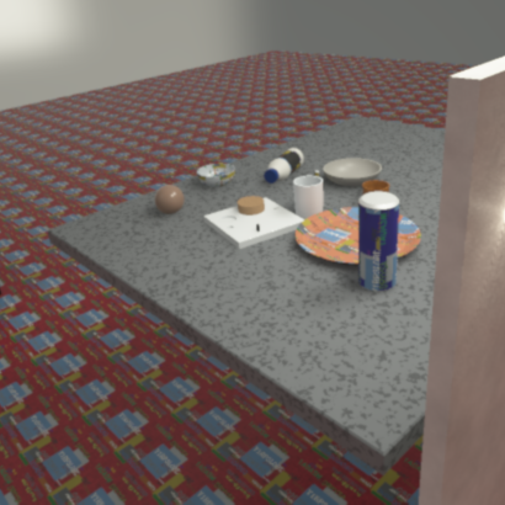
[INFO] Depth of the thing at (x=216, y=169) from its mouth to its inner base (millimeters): 26 mm
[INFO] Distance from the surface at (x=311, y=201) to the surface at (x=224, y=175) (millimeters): 243 mm
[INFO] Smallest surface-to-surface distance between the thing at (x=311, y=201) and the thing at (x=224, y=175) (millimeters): 195 mm
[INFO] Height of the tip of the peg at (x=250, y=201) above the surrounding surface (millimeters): 17 mm
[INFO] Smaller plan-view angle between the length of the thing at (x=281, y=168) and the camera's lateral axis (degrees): 62°
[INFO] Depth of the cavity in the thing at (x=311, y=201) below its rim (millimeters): 63 mm
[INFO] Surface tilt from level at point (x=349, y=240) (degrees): 0°
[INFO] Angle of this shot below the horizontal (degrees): 29°
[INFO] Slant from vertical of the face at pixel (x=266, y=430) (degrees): 90°
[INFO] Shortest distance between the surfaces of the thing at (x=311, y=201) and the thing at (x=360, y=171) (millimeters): 99 mm
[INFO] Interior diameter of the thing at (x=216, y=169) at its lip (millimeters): 79 mm
